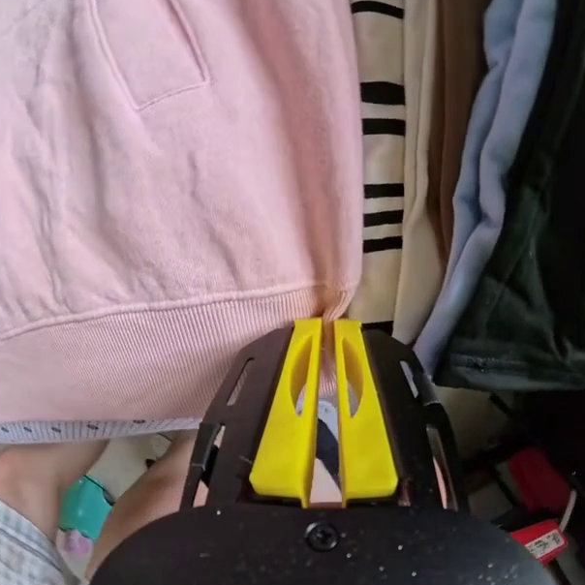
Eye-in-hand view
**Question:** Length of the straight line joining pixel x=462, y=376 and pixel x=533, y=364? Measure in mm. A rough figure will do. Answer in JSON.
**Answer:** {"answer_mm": 51}

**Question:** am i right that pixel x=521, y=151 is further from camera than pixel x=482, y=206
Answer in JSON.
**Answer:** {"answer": false}

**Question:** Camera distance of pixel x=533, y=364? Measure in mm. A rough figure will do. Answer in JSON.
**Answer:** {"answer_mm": 112}

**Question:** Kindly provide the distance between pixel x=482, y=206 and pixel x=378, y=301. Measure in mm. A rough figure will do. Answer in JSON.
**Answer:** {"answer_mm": 77}

